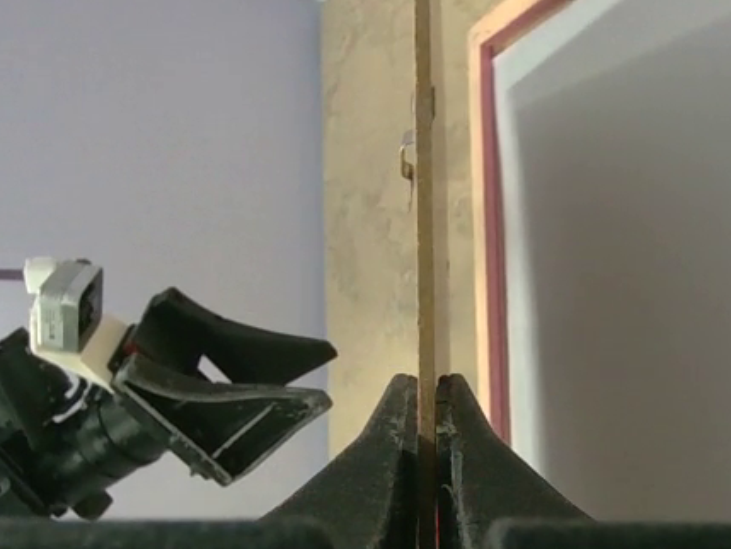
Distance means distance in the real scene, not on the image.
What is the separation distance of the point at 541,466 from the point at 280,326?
50.1 centimetres

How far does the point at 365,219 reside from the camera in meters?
0.701

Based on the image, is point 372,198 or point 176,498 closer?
point 372,198

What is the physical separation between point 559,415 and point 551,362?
29 millimetres

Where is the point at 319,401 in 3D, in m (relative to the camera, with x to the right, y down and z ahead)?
(-0.027, 0.079, 0.460)

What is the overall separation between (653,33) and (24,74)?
0.687 meters

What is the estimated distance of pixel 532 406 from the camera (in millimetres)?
417

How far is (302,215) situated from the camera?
88.3cm

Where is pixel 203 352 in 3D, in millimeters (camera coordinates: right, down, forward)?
(-106, 52, 501)

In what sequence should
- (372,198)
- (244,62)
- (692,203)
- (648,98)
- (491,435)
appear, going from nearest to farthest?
(491,435), (692,203), (648,98), (372,198), (244,62)

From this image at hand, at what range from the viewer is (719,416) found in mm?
283

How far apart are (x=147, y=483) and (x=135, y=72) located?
0.446m

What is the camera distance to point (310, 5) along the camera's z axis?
907 mm

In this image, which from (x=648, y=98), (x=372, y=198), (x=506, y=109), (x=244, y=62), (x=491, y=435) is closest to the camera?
(x=491, y=435)

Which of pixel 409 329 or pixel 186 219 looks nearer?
pixel 409 329

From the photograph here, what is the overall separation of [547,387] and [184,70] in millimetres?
615

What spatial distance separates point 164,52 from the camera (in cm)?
85.3

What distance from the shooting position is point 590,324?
14.44 inches

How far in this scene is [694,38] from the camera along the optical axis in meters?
0.299

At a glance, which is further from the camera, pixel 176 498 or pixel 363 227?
pixel 176 498

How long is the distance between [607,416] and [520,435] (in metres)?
0.088

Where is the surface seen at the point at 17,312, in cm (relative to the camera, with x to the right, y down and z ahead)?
(-35.2, 4.0, 78.8)

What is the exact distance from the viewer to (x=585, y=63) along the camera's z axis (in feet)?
1.219
